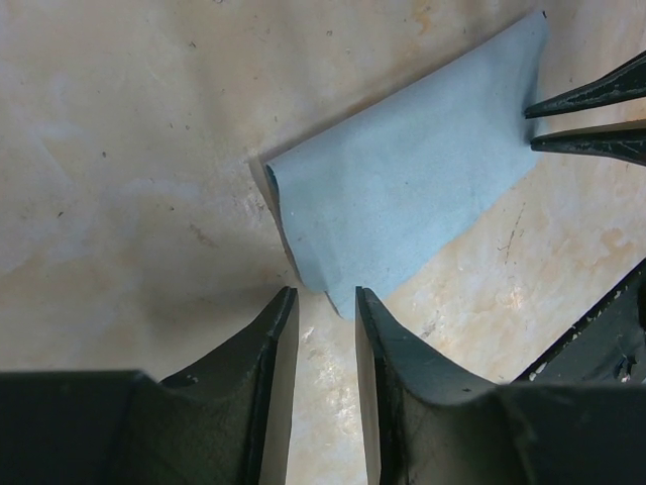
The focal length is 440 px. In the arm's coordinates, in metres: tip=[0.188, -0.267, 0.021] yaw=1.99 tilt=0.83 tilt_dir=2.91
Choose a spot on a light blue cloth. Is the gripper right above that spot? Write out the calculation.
Light blue cloth: at (388, 184)
Where the gripper would land: (309, 290)
Error right in the picture: about 0.034 m
Error up in the picture: about 0.036 m
Picture right, in the arm's axes = (cos(yaw), sin(yaw)) = (cos(1.99), sin(1.99)) = (-0.407, 0.913)
Picture up, in the arm's axes = (-sin(yaw), cos(yaw)) = (-0.913, -0.407)
Move = error right * picture right + error up * picture up = 0.034 * (-0.407, 0.913) + 0.036 * (-0.913, -0.407) = (-0.047, 0.016) m
New position = tip + move = (0.188, -0.267) + (-0.047, 0.016) = (0.141, -0.251) m
Distance to move = sqrt((-0.047)^2 + 0.016^2) = 0.050 m
Lined up (within 0.02 m)? 0.050 >= 0.02, so no
